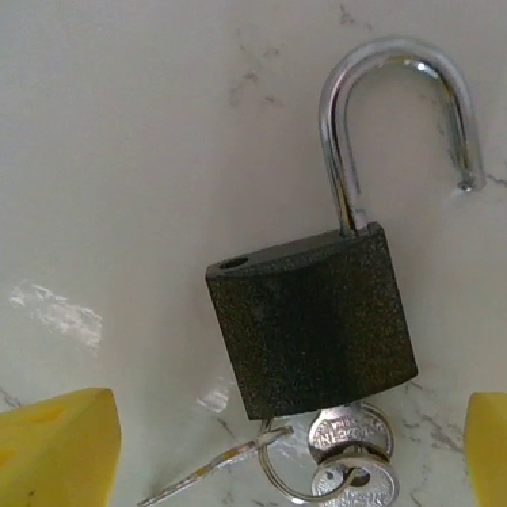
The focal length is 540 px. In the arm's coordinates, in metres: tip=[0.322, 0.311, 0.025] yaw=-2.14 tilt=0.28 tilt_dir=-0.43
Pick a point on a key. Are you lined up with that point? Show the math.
Key: at (350, 434)
Going straight down, the gripper lands at: (291, 417)
Offset right in the image ≈ 0.012 m
Offset up in the image ≈ -0.007 m
Image right, in the arm's axes = (cos(yaw), sin(yaw)) = (cos(-2.14), sin(-2.14)) = (-0.539, -0.842)
Image up, in the arm's axes = (-sin(yaw), cos(yaw)) = (0.842, -0.539)
Move = offset right × image right + offset up × image up = 0.012 × (-0.539, -0.842) + (-0.007) × (0.842, -0.539) = (-0.012, -0.006) m
Goal = tip + move = (0.322, 0.311) + (-0.012, -0.006) = (0.310, 0.305) m
Distance to move = √((-0.012)² + (-0.006)²) = 0.013 m
Lined up (within 0.02 m)? 0.013 < 0.02, so yes
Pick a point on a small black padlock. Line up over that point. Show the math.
Small black padlock: at (312, 323)
Going straight down, the gripper lands at: (291, 417)
Offset right in the image ≈ 0.004 m
Offset up in the image ≈ 0.018 m
Image right, in the arm's axes = (cos(yaw), sin(yaw)) = (cos(-2.14), sin(-2.14)) = (-0.539, -0.842)
Image up, in the arm's axes = (-sin(yaw), cos(yaw)) = (0.842, -0.539)
Move = offset right × image right + offset up × image up = 0.004 × (-0.539, -0.842) + 0.018 × (0.842, -0.539) = (0.013, -0.013) m
Goal = tip + move = (0.322, 0.311) + (0.013, -0.013) = (0.335, 0.298) m
Distance to move = √(0.013² + (-0.013)²) = 0.018 m
Lined up before the move (within 0.02 m)? 0.018 < 0.02, so yes
